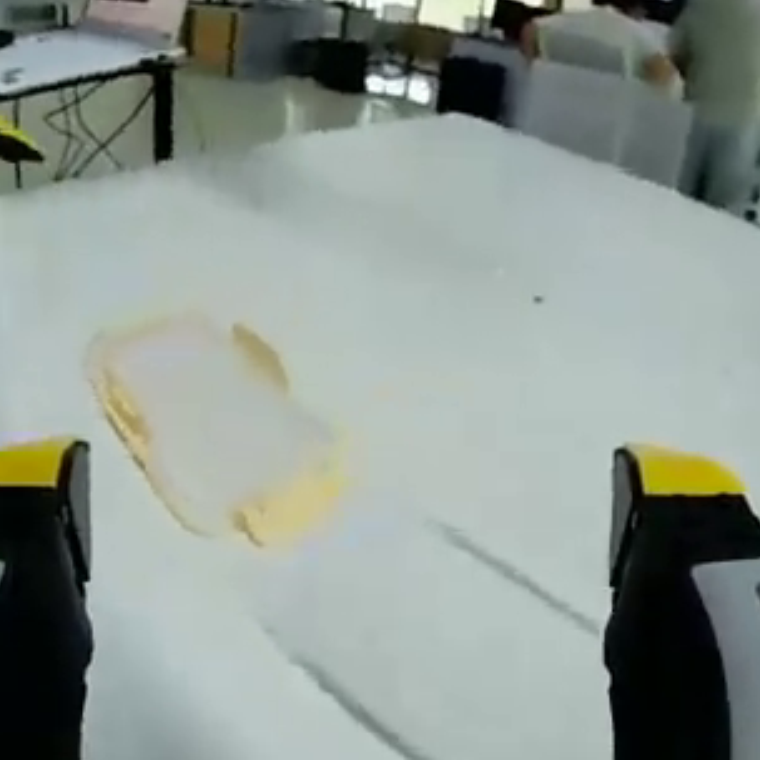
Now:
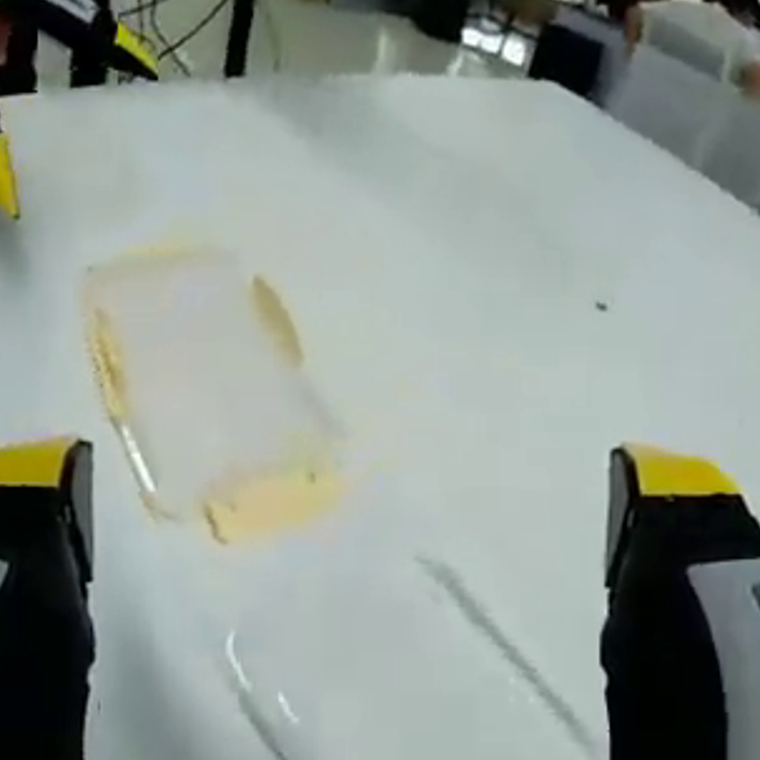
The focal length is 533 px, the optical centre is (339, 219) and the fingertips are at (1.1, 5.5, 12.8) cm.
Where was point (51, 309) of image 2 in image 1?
[57, 382]
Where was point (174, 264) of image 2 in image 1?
[159, 327]
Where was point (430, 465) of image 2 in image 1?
[423, 451]
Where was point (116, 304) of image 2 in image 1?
[122, 364]
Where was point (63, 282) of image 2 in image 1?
[64, 357]
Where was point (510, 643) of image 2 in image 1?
[532, 581]
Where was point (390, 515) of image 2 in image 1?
[398, 496]
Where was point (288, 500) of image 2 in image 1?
[307, 500]
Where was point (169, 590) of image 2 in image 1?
[221, 594]
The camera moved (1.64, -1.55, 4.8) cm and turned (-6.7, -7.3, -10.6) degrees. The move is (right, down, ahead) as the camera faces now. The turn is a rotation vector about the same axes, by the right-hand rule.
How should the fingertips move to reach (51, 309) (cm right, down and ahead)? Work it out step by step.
In image 1: (57, 382)
Lens distortion: too large to triangulate
Estimated depth ≈ 28.8 cm
Right of the camera ≈ -17.6 cm
Down from the camera ≈ 5.5 cm
Offset = (right, down, depth) - fingertips = (-17.6, 5.5, 28.8) - (1.1, 5.5, 12.8) = (-18.7, 0.0, 16.0) cm
Between the fingers? no
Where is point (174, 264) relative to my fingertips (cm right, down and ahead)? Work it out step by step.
In image 1: (159, 327)
Lens distortion: too large to triangulate
Estimated depth ≈ 34.8 cm
Right of the camera ≈ -11.2 cm
Down from the camera ≈ 3.0 cm
Offset = (right, down, depth) - fingertips = (-11.2, 3.0, 34.8) - (1.1, 5.5, 12.8) = (-12.3, -2.5, 22.0) cm
Between the fingers? no
